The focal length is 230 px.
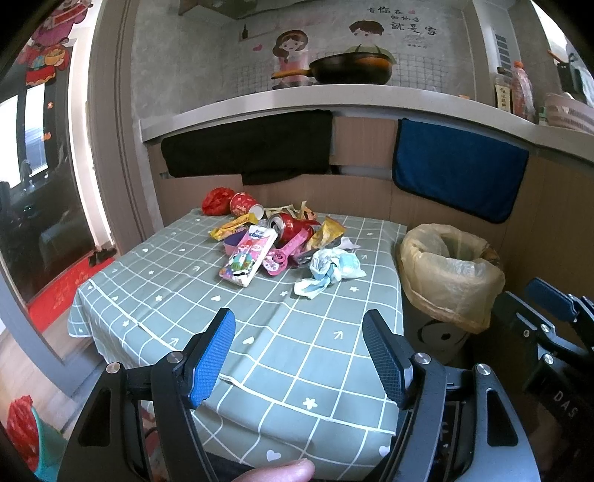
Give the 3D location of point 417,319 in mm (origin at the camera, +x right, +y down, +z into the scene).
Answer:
(234, 135, 388)

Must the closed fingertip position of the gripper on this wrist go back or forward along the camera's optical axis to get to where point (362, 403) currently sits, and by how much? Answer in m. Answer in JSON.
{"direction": "forward", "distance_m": 0.052}

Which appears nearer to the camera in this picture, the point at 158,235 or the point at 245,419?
the point at 245,419

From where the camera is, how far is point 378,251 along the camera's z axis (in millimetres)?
431

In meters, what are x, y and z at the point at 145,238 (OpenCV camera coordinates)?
(-0.677, -0.052, 0.856)

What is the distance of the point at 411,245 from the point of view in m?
0.399

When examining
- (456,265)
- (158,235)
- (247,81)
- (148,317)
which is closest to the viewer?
(148,317)

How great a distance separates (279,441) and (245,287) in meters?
0.240

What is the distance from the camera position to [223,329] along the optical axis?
97 mm

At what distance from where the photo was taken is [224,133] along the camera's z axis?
60.2 centimetres

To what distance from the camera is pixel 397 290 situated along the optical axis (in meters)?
0.343

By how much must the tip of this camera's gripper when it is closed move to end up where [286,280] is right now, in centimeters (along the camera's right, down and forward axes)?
(-1.9, 1.4, 24.0)

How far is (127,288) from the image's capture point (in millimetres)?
339

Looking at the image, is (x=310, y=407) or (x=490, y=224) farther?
(x=490, y=224)

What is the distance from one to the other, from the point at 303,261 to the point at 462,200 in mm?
433

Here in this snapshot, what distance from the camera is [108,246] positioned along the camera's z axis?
5.032ft

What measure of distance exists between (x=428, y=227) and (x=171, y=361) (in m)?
0.542

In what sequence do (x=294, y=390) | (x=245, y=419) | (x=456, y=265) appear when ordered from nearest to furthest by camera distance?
(x=245, y=419)
(x=294, y=390)
(x=456, y=265)

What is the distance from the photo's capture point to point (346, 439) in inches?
5.97

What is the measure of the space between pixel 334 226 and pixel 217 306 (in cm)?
23.7

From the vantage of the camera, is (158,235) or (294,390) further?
(158,235)

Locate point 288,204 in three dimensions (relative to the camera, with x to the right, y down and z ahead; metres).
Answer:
(-0.026, -0.133, 0.659)

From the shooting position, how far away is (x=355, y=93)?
42.2cm

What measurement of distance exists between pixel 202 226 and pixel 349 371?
1.701 ft

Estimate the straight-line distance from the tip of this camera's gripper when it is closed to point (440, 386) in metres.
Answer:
0.090

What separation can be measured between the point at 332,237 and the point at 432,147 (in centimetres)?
34.1

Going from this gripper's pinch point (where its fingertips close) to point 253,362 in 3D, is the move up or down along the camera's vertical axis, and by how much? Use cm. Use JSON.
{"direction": "down", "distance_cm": 9.0}
